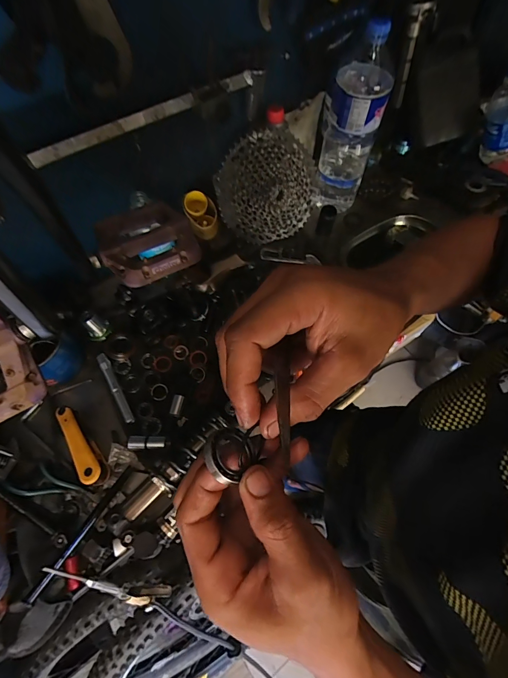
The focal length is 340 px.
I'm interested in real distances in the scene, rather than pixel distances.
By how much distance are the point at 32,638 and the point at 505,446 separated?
0.545 m

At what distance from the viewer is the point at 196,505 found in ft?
0.621

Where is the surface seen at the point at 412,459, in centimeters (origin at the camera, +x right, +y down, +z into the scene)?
(14.4, 10.9, 31.1)

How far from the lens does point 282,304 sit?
174mm

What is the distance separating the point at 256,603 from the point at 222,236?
61.0 cm

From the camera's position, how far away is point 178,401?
545 millimetres

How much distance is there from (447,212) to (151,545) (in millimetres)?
789

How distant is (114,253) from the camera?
1.136 ft

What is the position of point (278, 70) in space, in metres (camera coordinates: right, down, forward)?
(0.040, -0.431, 0.550)

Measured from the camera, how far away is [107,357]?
1.896ft

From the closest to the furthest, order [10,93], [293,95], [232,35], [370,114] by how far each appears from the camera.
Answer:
[10,93] < [232,35] < [370,114] < [293,95]

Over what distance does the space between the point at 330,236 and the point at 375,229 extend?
92mm

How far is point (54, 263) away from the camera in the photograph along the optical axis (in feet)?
1.854

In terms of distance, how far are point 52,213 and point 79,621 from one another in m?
0.698

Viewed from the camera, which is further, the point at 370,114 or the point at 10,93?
the point at 370,114

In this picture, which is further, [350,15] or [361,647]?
[350,15]

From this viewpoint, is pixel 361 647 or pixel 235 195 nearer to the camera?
pixel 361 647

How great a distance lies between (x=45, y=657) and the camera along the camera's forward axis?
1.968 ft

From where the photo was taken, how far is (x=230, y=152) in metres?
0.593

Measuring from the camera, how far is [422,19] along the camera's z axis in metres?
0.606

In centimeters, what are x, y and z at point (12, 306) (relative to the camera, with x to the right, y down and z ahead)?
(-38.9, -5.3, 55.1)

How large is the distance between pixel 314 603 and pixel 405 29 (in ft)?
2.777

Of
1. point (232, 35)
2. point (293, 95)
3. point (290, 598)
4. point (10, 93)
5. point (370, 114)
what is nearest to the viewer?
point (290, 598)
